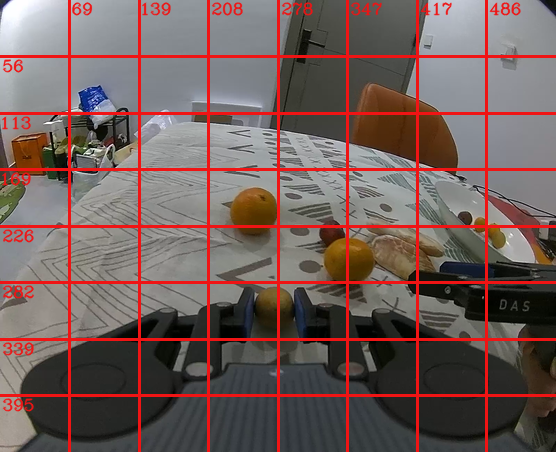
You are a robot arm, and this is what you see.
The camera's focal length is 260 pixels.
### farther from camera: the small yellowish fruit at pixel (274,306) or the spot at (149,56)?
spot at (149,56)

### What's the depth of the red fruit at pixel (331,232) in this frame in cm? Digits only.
22.3

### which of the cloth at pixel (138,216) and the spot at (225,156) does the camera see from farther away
spot at (225,156)

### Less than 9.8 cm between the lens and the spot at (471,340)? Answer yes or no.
No

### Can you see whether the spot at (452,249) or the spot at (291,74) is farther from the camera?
spot at (291,74)

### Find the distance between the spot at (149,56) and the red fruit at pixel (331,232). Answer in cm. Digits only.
174.2

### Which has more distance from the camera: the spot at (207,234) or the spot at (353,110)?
spot at (353,110)

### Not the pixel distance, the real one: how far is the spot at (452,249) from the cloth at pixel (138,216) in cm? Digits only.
34.9

